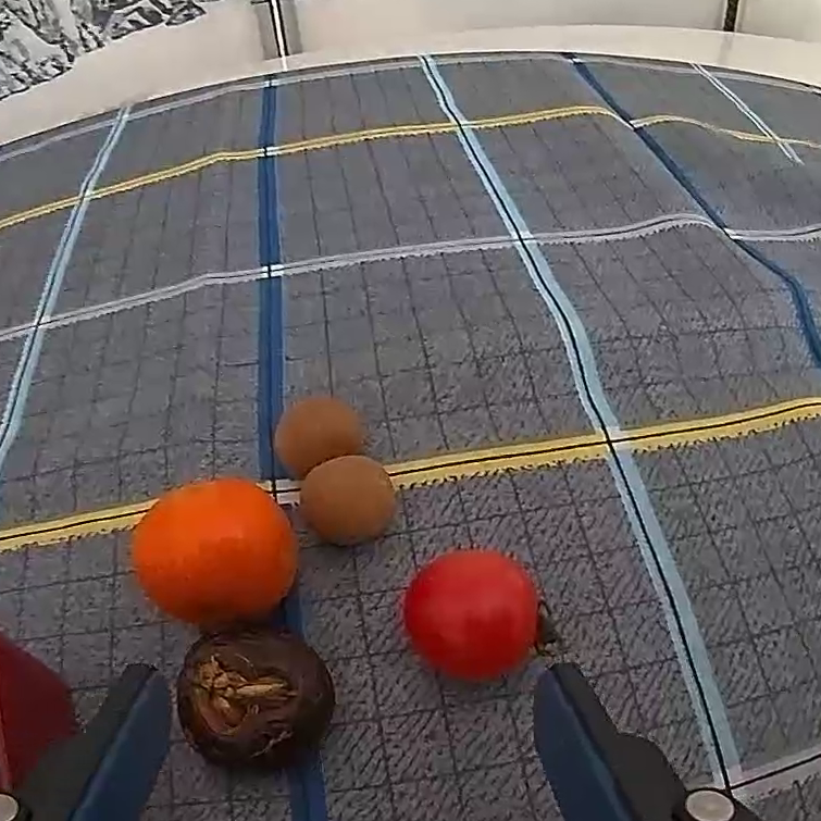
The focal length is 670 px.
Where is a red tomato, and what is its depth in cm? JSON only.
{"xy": [471, 612], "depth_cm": 14.7}
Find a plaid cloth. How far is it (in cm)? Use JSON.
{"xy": [741, 372], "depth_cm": 20.7}
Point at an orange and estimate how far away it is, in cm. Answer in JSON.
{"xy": [214, 547], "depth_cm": 15.0}
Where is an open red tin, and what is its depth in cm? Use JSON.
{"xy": [11, 698], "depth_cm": 13.2}
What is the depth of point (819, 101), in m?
0.346
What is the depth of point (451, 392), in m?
0.214
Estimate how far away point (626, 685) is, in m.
0.157
